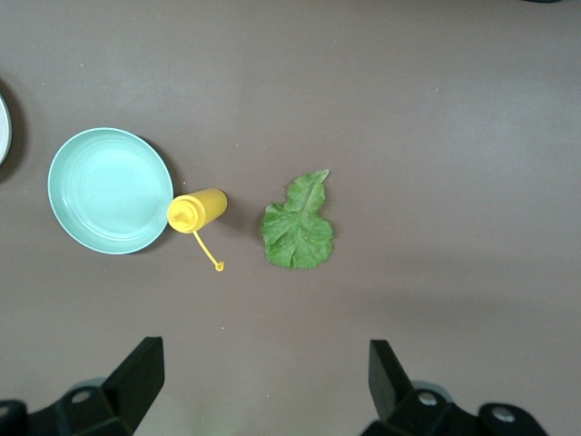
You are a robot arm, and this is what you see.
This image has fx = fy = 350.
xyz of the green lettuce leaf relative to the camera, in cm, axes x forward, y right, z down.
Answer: (56.8, 0.7, 2.8)
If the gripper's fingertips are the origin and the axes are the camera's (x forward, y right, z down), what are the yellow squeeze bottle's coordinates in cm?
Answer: (25.3, -11.0, -7.0)
